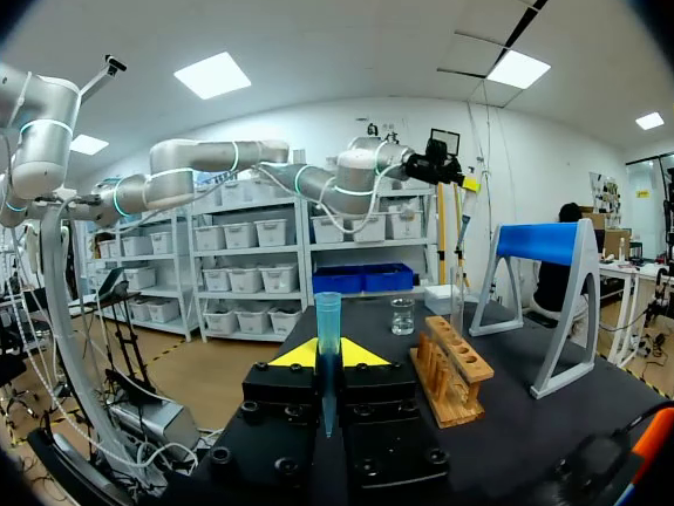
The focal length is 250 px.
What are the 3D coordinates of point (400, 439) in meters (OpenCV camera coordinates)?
(0.019, 0.055, 0.056)

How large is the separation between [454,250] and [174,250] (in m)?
2.948

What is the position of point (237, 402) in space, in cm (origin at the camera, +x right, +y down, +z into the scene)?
(-65.0, 99.0, 131.9)

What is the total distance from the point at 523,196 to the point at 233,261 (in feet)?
11.879

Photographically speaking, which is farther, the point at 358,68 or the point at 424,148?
the point at 424,148

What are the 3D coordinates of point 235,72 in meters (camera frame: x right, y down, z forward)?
(-0.923, -1.662, 1.674)

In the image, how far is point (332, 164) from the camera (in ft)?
6.971

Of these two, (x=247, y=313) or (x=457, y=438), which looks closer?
(x=457, y=438)

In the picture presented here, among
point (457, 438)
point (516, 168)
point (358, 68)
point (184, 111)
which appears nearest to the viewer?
point (457, 438)

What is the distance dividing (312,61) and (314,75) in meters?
0.230

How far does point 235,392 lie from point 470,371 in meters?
1.683

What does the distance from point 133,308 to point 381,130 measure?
380.6 centimetres

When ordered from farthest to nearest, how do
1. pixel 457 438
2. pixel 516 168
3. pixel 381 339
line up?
pixel 516 168 → pixel 381 339 → pixel 457 438

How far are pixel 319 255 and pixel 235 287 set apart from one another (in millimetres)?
936

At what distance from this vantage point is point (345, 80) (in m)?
2.099

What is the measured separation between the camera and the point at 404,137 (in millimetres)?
2472

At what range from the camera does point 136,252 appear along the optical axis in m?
2.291

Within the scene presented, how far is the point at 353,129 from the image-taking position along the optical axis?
250.6cm

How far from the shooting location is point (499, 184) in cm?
241.8

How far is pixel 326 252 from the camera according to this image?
260.6cm

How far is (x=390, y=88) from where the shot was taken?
226.3 centimetres

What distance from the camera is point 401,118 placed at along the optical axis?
245.8 centimetres

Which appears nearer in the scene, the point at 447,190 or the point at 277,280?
the point at 277,280
